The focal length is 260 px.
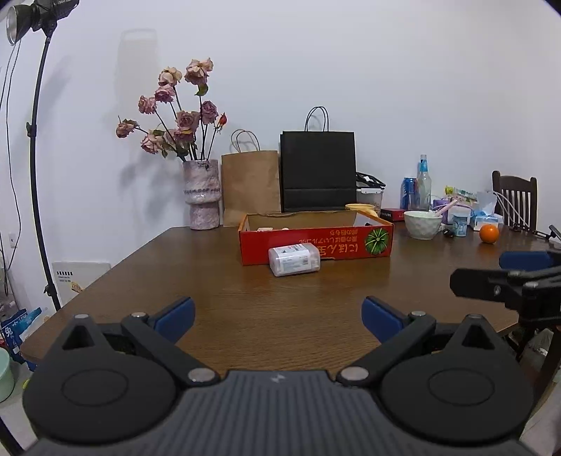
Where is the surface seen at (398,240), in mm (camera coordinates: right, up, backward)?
(324, -15, -666)

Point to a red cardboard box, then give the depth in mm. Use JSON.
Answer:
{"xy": [315, 242], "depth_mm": 518}

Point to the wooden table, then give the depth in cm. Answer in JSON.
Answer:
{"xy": [280, 298], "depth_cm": 38.3}

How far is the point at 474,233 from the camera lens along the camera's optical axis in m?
0.70

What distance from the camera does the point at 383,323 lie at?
112 mm

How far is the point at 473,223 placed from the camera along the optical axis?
755 mm

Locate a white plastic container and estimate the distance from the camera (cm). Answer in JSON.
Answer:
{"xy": [294, 260], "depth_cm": 45.1}

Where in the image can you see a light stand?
(33, 153)

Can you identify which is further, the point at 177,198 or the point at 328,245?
the point at 177,198

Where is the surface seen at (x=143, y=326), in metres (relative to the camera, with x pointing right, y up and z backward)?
(-0.050, -0.033, -0.082)

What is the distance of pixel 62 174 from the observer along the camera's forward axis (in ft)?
2.92

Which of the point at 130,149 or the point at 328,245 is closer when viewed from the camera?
the point at 328,245

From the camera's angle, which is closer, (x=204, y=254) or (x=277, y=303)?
(x=277, y=303)

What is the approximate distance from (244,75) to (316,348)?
96.3 centimetres

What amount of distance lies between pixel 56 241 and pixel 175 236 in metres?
0.81

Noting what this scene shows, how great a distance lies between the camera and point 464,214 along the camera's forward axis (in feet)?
2.27

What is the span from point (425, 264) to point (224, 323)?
411 millimetres

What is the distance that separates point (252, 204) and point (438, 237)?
0.62 m

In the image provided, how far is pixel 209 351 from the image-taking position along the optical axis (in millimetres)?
262

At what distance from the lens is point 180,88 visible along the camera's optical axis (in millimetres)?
860

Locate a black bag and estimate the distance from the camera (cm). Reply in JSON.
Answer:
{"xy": [317, 172], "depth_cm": 85.8}

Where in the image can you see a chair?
[513, 196]

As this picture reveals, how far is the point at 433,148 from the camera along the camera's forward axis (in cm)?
95.9
